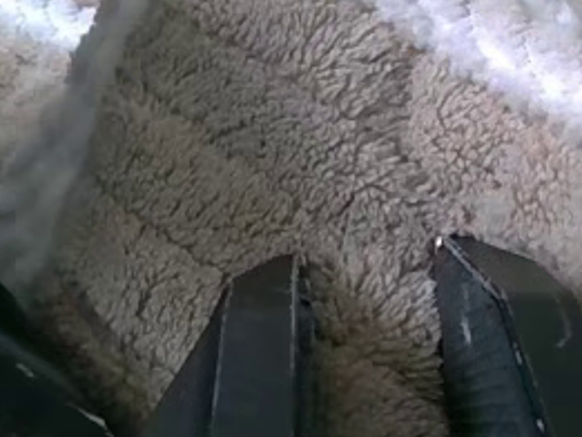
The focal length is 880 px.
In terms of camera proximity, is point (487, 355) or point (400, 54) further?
point (400, 54)

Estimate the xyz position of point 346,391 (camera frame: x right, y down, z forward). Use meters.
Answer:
(0.006, 0.018, 0.092)

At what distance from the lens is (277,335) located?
73 mm

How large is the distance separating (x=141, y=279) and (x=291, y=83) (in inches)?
1.21

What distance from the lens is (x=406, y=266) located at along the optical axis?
98mm

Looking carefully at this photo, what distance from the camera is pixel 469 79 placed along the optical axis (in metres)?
0.103

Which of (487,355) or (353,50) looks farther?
(353,50)

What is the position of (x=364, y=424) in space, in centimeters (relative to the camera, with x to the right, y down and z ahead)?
(0.8, 2.1, 8.9)

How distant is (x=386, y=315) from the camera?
96mm

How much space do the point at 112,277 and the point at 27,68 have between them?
5.9cm

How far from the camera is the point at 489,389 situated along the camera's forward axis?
73mm

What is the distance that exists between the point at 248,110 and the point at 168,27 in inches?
0.69

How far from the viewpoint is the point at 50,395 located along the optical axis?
93mm

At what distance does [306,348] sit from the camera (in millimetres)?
73

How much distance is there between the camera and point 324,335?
0.330ft

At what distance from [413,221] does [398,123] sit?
0.043ft

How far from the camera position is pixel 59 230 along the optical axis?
0.116 m

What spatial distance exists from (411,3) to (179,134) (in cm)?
3.4

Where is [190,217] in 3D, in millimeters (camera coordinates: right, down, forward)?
(-12, 0, 110)

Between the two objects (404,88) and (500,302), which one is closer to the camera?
(500,302)

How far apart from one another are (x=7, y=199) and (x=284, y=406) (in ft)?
0.237
